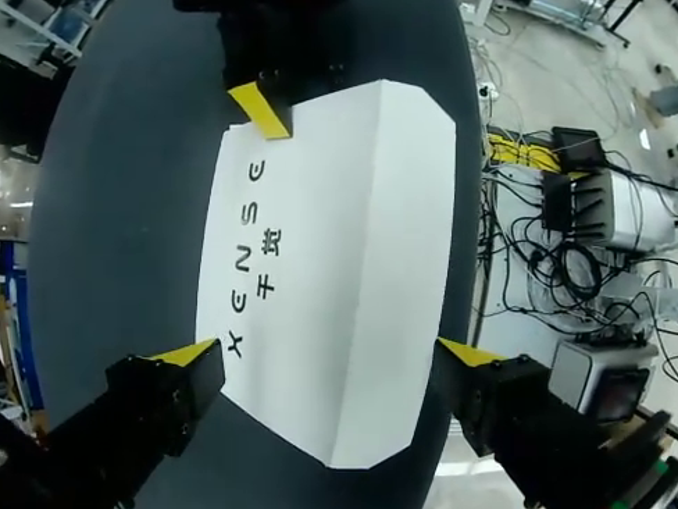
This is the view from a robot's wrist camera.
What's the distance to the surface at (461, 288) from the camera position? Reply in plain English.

It's 0.217 m away.

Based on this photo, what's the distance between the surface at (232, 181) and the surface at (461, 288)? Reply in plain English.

Looks like 0.189 m.

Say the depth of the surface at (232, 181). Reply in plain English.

About 0.187 m from the camera.

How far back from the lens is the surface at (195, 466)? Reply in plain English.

That's 0.249 m.

